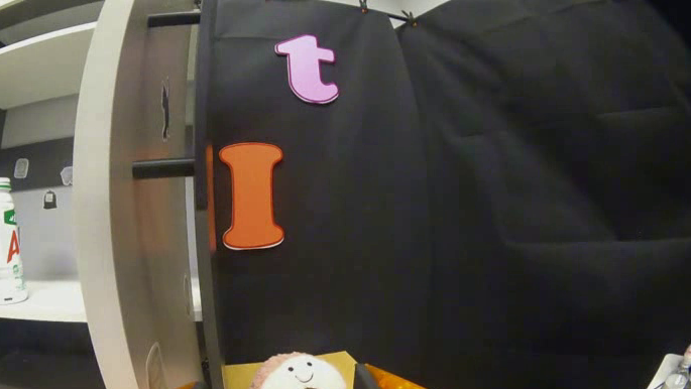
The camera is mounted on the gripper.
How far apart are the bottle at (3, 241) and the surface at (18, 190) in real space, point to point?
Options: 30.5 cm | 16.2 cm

30.5 cm

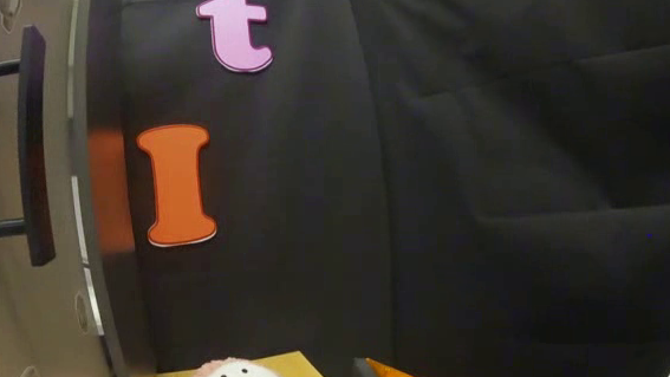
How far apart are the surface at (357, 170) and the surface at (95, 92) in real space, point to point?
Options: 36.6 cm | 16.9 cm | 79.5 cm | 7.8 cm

79.5 cm

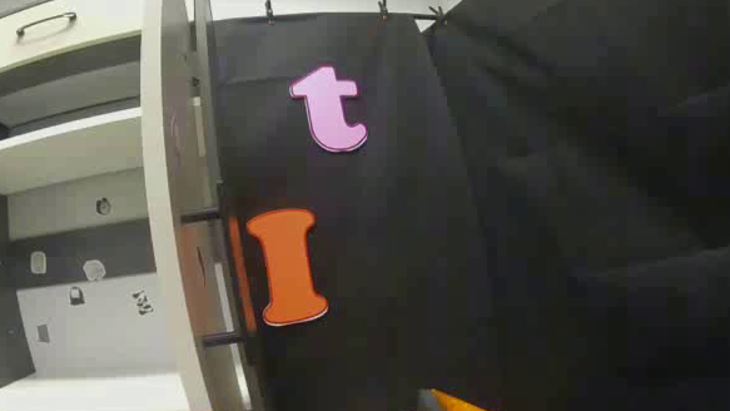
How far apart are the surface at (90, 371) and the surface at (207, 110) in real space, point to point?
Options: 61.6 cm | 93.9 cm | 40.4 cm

61.6 cm

